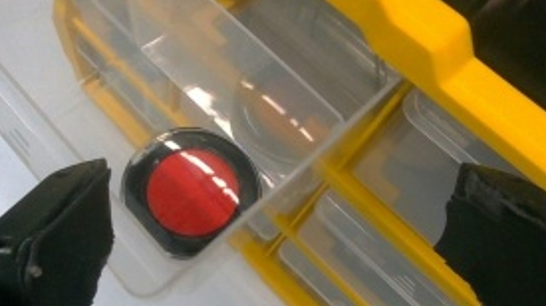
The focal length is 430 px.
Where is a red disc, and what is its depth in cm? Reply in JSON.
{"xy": [193, 183], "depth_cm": 19.0}
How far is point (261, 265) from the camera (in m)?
0.382
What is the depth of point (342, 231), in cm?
22.1
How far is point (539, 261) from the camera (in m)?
0.071
